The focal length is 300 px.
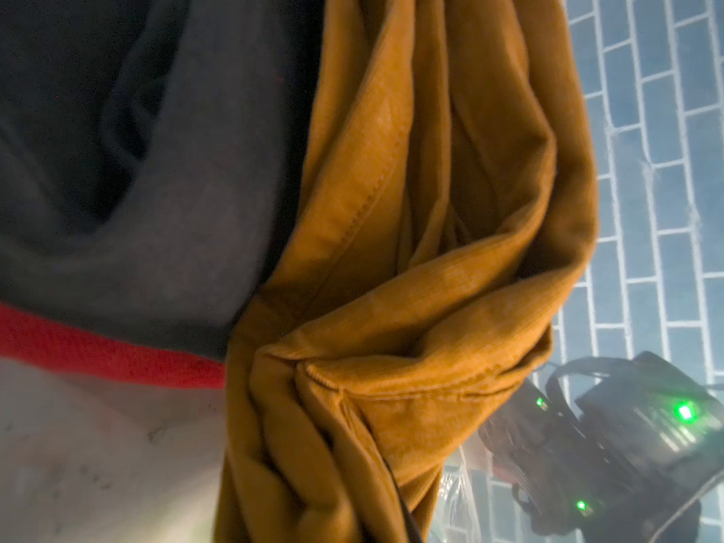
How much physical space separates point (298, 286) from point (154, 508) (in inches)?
3.75

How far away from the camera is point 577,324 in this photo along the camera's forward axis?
512 mm

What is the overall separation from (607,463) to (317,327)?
9.16 inches

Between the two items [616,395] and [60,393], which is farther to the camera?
[616,395]

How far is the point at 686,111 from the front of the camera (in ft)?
1.60

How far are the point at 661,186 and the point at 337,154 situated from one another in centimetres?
61.4

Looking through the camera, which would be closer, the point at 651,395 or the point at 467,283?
the point at 467,283

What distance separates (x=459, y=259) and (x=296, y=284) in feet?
0.16

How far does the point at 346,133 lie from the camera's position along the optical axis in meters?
0.09

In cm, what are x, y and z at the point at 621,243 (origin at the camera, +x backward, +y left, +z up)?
(-50.0, -40.4, 3.9)

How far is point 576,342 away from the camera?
1.675 ft

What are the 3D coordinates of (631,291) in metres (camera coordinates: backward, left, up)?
(-0.490, -0.414, -0.030)

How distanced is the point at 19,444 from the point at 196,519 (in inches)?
2.78

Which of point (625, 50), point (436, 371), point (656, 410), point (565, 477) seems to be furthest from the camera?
point (625, 50)

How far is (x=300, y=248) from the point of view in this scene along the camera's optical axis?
0.09m

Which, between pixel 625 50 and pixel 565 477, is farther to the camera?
pixel 625 50

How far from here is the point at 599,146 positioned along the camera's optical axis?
525 mm

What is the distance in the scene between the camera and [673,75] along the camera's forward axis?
49.8 cm

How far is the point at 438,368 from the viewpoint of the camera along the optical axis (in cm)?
7.6

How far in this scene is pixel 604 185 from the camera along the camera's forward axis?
1.694ft

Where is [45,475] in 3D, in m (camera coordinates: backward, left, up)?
(-0.079, 0.091, -0.055)

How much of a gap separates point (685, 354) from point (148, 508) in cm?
65.2

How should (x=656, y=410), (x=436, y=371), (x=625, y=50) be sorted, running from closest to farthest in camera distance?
(x=436, y=371) → (x=656, y=410) → (x=625, y=50)
